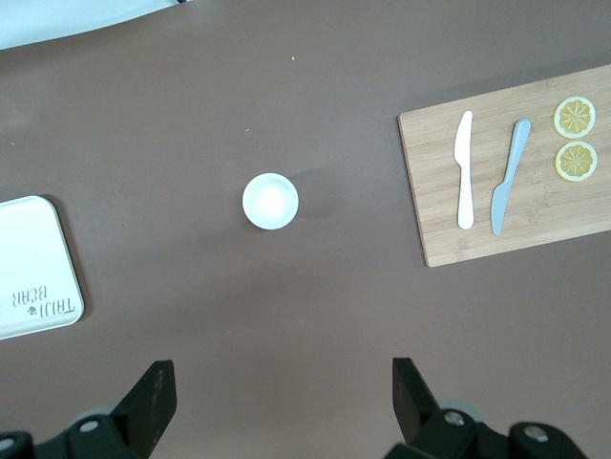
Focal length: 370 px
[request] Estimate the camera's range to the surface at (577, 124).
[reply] 53.6 cm
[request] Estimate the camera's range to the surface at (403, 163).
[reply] 56.7 cm
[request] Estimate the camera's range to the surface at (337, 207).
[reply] 58.0 cm
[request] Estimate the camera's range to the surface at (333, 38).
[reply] 55.1 cm
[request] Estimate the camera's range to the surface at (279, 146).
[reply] 57.4 cm
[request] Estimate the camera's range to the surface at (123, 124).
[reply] 58.1 cm
